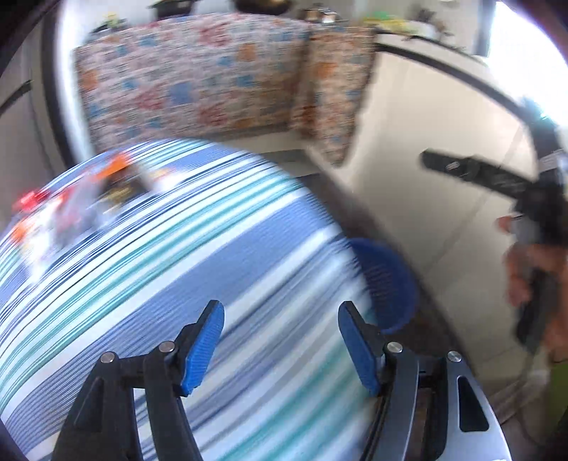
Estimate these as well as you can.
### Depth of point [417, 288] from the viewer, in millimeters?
Approx. 683 millimeters.

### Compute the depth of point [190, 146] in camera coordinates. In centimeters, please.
Approx. 35.3 centimeters.

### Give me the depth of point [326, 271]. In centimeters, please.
Approx. 21.0 centimeters.

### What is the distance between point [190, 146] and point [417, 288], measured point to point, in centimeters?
Approx. 83.0 centimeters.

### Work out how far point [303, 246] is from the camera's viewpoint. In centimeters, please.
Approx. 22.8 centimeters.

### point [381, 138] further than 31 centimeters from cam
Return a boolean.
True

